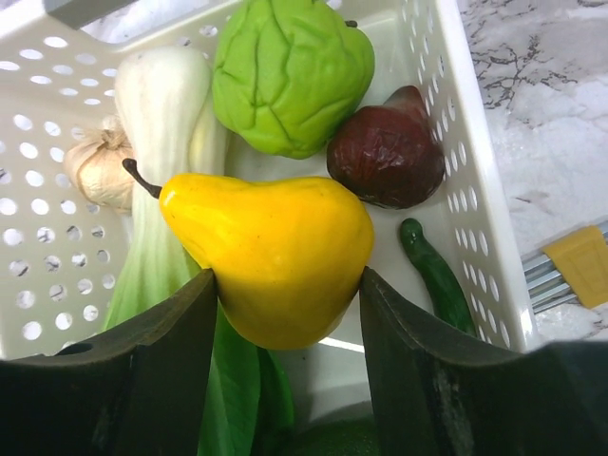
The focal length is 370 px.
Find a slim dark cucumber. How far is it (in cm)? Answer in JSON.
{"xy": [450, 306], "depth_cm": 17.0}
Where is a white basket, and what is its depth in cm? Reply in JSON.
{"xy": [55, 70], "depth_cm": 18.0}
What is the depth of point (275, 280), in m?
0.123
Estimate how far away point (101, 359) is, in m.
0.064
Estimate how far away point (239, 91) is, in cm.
14.4
